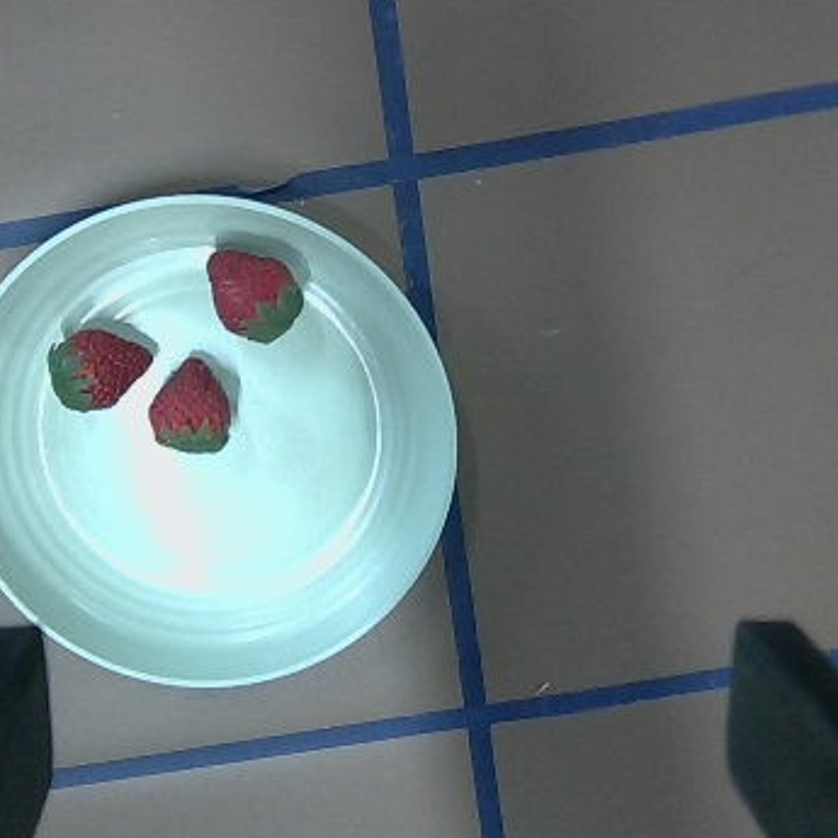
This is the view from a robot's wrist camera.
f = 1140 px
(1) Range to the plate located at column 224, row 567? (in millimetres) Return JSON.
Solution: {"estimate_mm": 469}
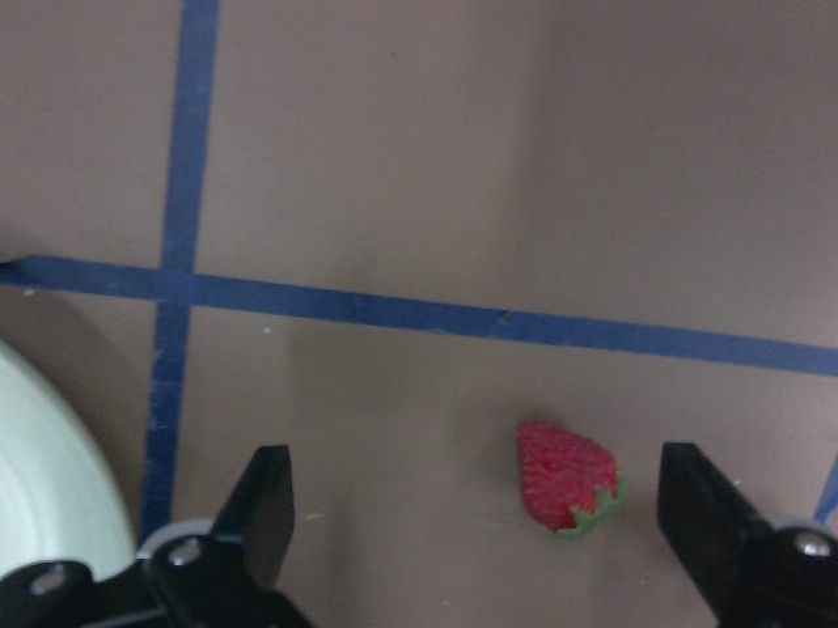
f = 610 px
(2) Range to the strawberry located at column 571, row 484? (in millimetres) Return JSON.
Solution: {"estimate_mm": 184}
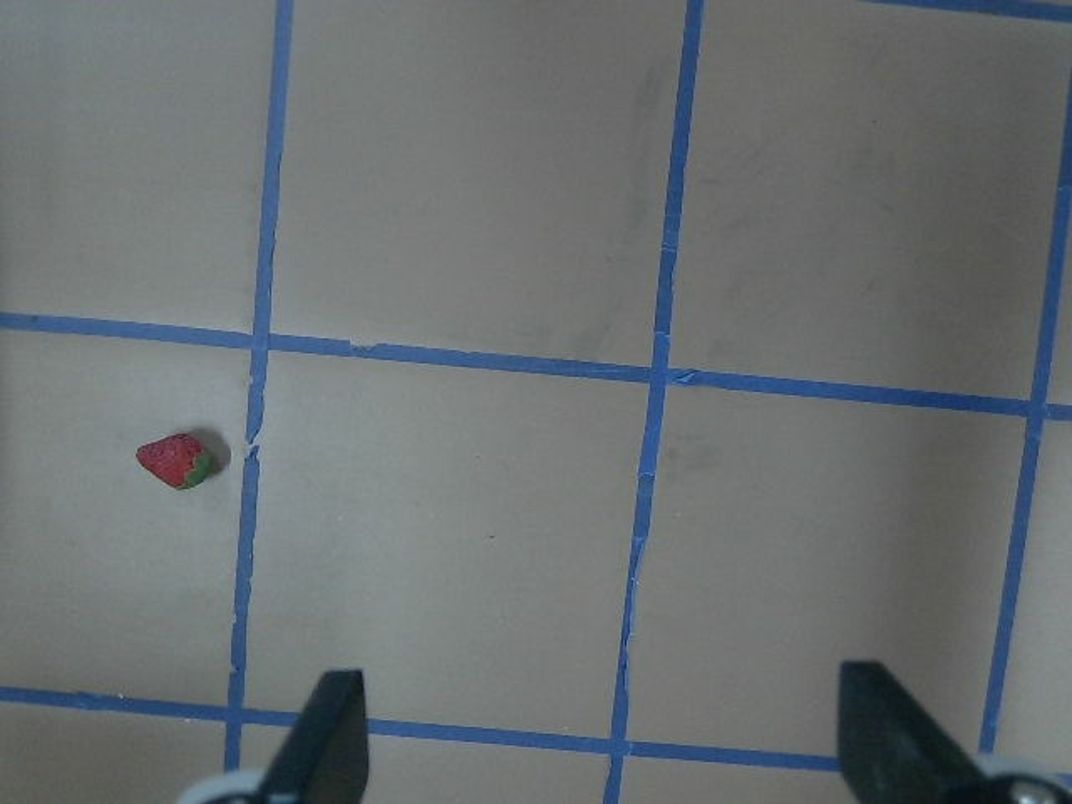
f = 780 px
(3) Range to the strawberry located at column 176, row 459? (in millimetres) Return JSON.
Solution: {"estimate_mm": 449}
